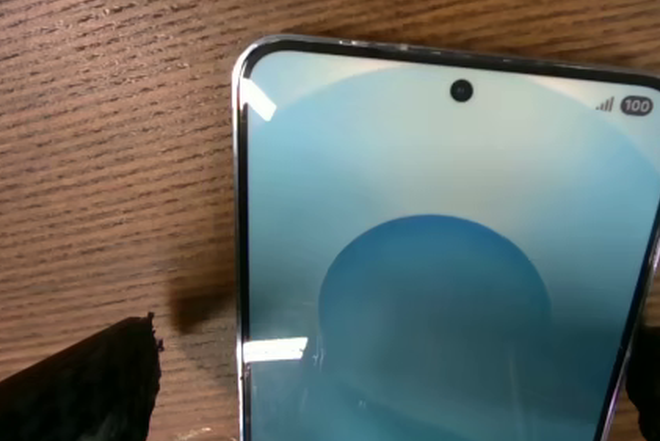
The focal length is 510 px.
Operator: Give me the side offset to the phone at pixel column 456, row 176, measured from the fingertips.
Robot: right by 0.010 metres
Operator: Tell me how much farther the gripper must advance to line up with the phone.
Robot: around 0.006 metres
Operator: To get the phone straight ahead of the gripper, up or down in its camera view?
Robot: up
